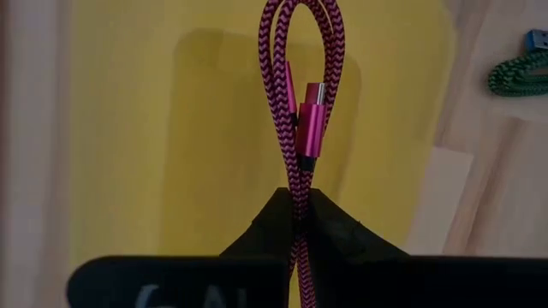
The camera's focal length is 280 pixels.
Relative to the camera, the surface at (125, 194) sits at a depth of 16.4 cm.
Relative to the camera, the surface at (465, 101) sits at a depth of 16.0 cm.
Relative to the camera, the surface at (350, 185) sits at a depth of 16.7 cm.
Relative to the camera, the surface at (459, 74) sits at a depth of 15.7 cm.
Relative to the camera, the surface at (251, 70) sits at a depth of 15.3 cm.
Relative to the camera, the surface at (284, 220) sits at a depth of 7.7 cm.
